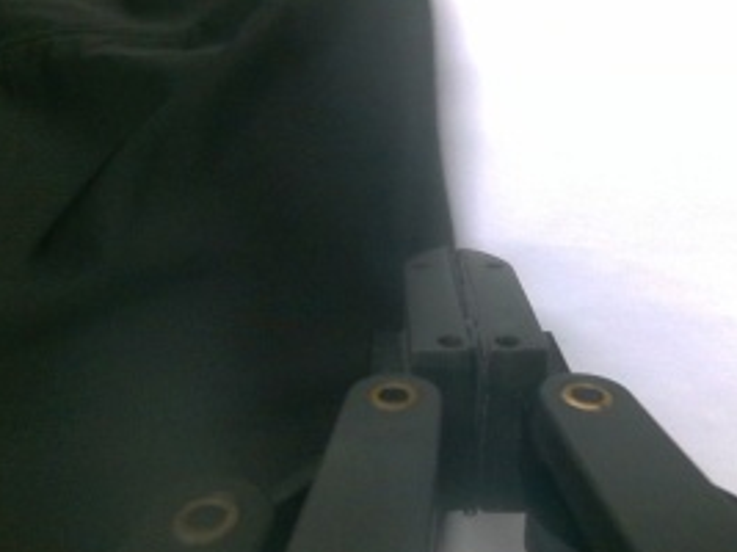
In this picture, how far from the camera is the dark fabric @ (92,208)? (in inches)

6.3 in

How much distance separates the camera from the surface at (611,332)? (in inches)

4.4 in

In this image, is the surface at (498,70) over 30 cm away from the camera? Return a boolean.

false

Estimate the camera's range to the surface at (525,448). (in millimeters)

79 mm

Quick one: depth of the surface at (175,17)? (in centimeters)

17.9 cm

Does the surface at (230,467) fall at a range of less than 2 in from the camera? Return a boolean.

false

